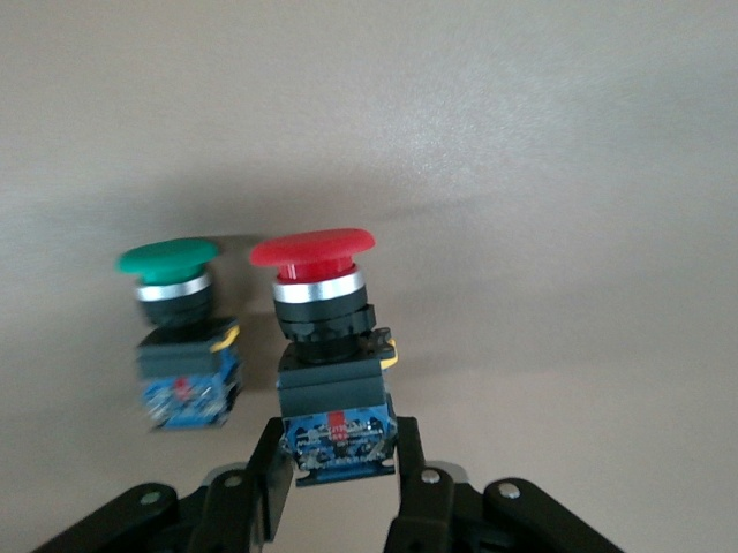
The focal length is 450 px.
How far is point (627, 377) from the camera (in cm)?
22.5
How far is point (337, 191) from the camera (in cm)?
20.2
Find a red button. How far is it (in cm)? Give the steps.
Location: (316, 256)
Edge pixels: (254, 264), (367, 249)
Apparent size = sqrt((367 - 254)^2 + (264 - 249)^2) = 114 px
True size ≈ 3.6 cm
Depth = focal length * true size / apparent size = 450 * 3.6 / 114 = 14.2 cm
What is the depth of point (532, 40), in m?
0.189
